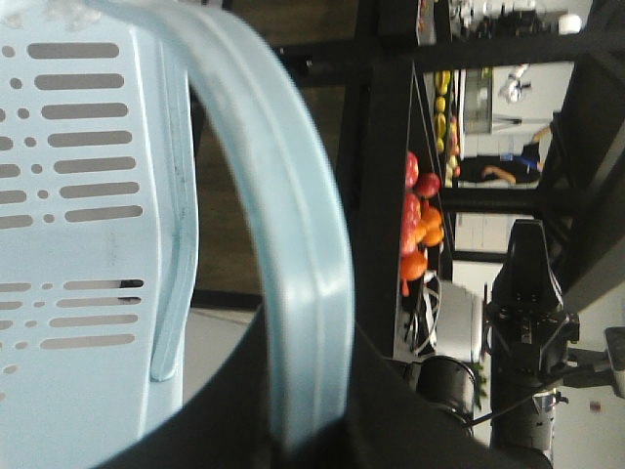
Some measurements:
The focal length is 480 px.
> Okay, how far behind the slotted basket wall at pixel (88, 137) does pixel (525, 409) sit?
about 13.6 centimetres
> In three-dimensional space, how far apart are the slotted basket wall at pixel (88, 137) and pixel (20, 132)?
about 3.4 centimetres
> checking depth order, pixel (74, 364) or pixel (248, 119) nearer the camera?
pixel (248, 119)
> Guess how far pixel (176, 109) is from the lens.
about 26.2 centimetres
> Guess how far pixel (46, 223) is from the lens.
about 27.8 centimetres
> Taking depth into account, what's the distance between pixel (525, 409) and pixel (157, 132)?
about 36.3 centimetres
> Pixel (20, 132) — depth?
about 26.0 centimetres
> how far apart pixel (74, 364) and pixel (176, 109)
about 15.3 centimetres
